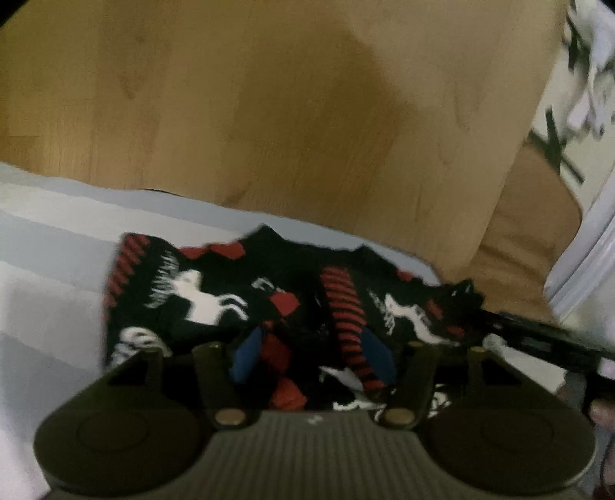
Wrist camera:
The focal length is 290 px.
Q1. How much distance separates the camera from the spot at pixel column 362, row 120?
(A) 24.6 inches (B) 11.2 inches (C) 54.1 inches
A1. (B) 11.2 inches

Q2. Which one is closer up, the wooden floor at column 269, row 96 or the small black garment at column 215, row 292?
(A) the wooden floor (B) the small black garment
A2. (B) the small black garment

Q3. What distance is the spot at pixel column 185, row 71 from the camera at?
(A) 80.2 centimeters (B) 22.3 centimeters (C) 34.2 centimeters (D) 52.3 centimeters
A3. (B) 22.3 centimeters

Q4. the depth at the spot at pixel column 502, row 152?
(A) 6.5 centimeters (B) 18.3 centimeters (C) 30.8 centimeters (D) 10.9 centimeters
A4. (C) 30.8 centimeters

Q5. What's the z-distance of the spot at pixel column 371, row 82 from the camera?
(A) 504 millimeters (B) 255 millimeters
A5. (B) 255 millimeters

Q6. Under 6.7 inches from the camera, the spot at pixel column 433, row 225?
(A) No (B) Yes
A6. (A) No

